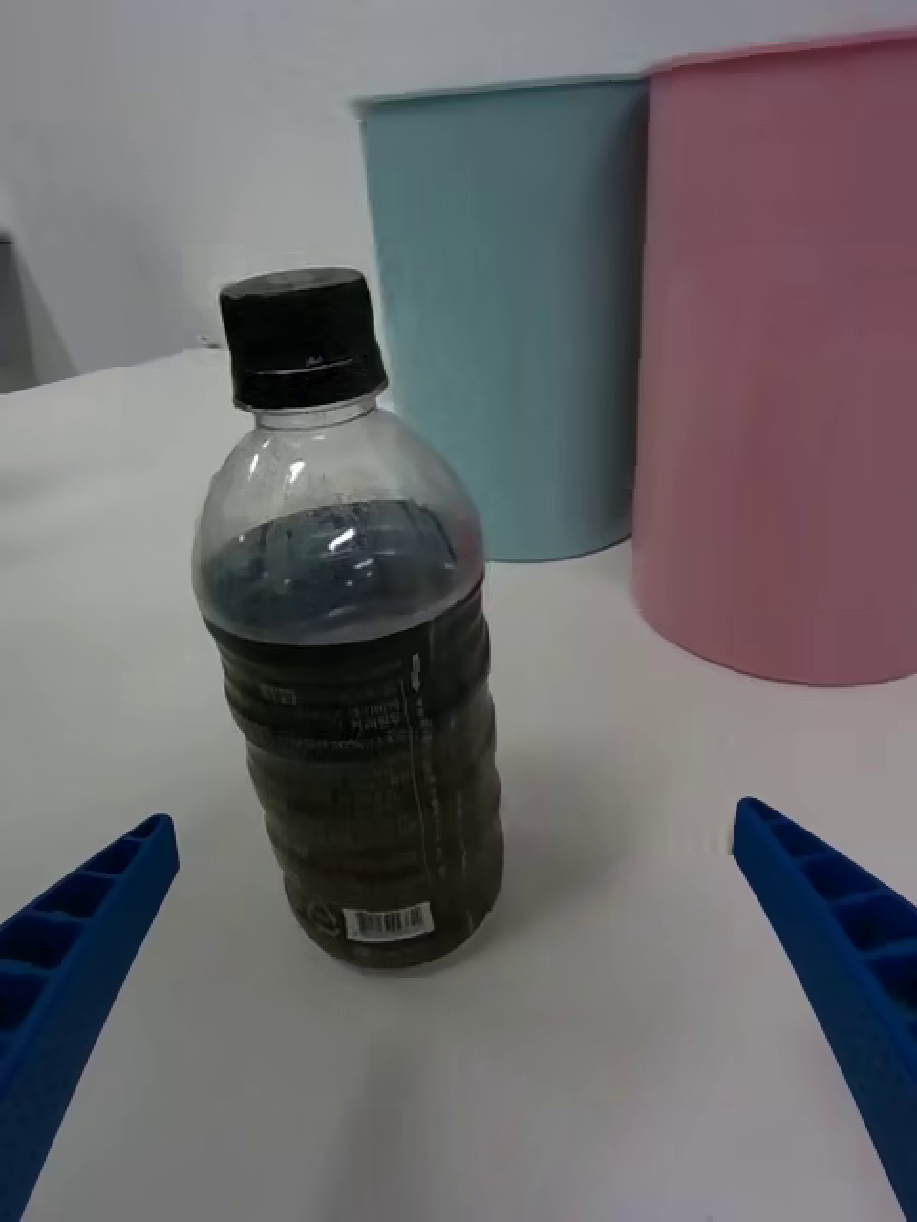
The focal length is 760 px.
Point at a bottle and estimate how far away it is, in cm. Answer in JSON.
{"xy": [339, 587], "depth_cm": 15.3}
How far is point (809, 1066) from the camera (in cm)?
18.8
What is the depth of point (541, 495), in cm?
38.8
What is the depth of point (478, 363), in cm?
35.6
